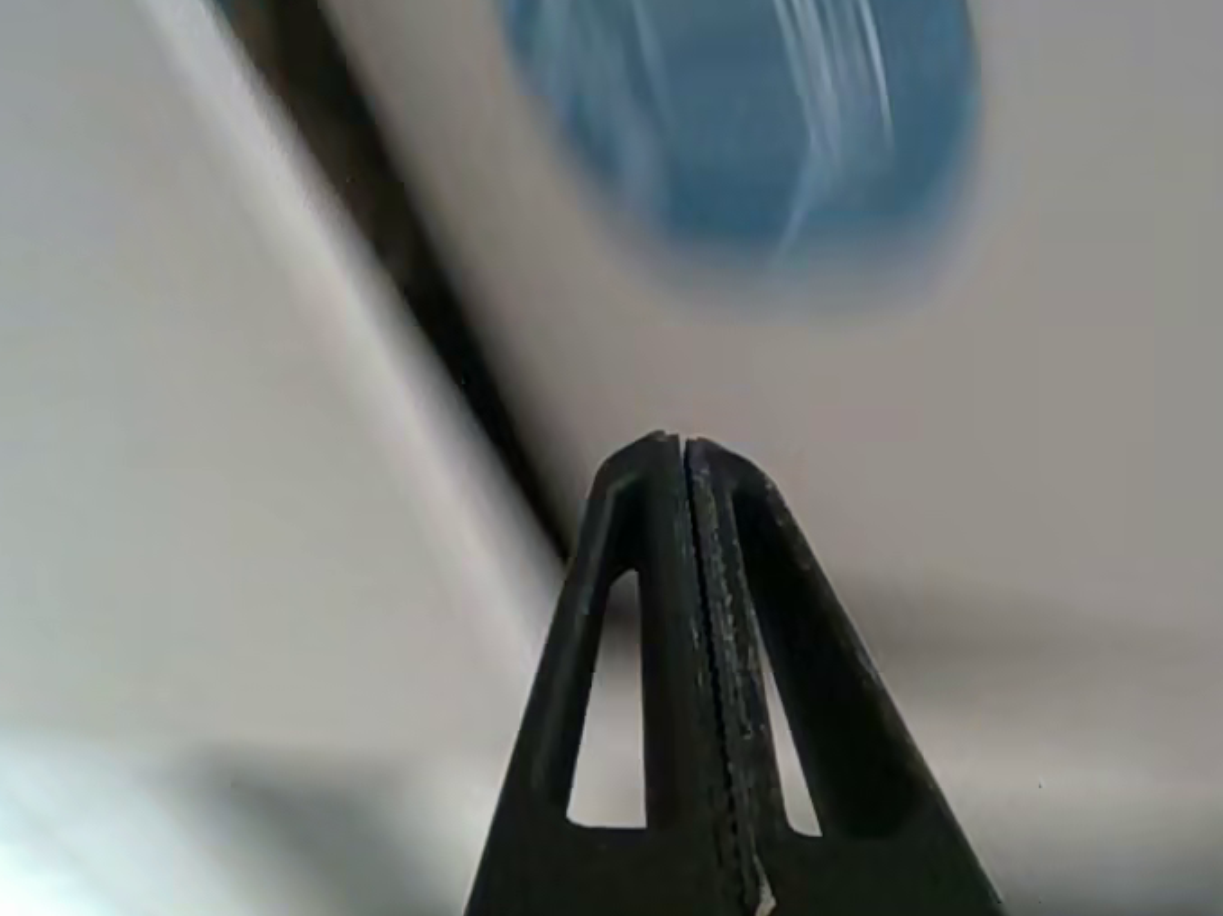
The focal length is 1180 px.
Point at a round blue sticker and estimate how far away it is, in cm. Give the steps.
Position in the image: (740, 65)
Edges: (520, 70), (978, 70)
Size in pixels = 978 - 520 = 458 px
Actual size ~ 8.2 cm
Distance = focal length * actual size / size in pixels = 1180 * 8.2 / 458 = 21.1 cm
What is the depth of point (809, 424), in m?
0.249
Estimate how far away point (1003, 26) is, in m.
0.179
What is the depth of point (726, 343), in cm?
24.4
